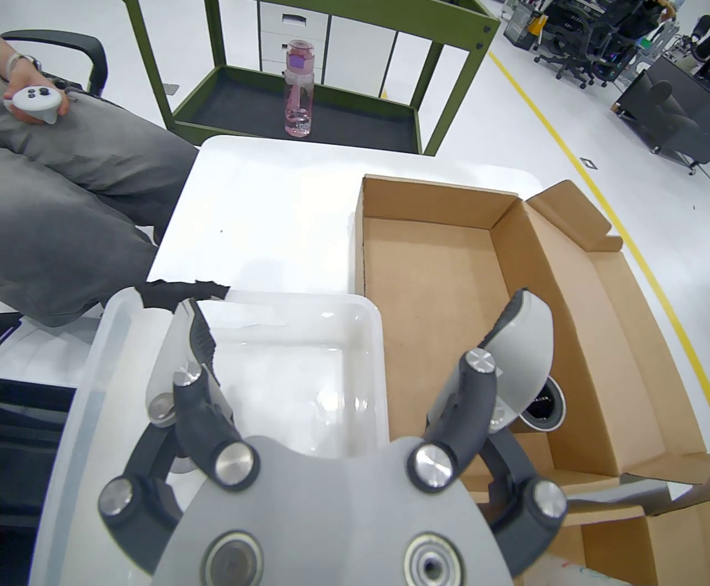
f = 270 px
From where this photo was taken, how far away is the spot at pixel [403, 163]? In cm, please. Answer: 44.8
Work out how much farther the green cart @ [355, 124] lies from the camera than the pink bottle @ [300, 89] does. In cm, please. Answer: 15.5
Check if the spot at pixel [563, 40] is closer to camera than the spot at pixel [539, 375]. Write 1 for yes and 0 for no. Answer: 0
What is the true 3D distance from the green cart @ [355, 124] to the spot at pixel [296, 441]? In cm, please. Answer: 86.5
What's the camera depth reading for the spot at pixel [296, 441]? In cm, please. Answer: 24.1
How far from the pink bottle @ [300, 89] is the spot at pixel [602, 427]? In cm, please. Answer: 83.7
Which is nearer to us in this shot, the spot at pixel [602, 427] or the spot at pixel [333, 523]? Answer: spot at pixel [333, 523]
What's the depth of the spot at pixel [495, 257] in this frame? In cm, please. Answer: 36.7
